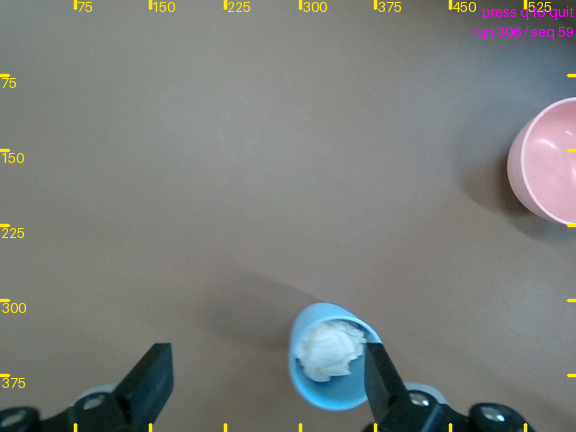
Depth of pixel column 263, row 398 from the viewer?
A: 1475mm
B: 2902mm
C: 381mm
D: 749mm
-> C
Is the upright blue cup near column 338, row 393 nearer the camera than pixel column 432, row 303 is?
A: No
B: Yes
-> B
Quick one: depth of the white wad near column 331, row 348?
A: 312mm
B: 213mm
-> A
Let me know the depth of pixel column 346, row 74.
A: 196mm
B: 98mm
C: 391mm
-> C
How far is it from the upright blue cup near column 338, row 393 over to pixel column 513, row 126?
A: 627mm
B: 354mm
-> B
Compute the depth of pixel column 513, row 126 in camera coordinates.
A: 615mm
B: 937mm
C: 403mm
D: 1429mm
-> C
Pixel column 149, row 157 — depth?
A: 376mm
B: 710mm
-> A
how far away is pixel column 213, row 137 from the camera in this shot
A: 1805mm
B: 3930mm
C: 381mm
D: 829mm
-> C
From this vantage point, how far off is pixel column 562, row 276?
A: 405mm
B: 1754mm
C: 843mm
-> A
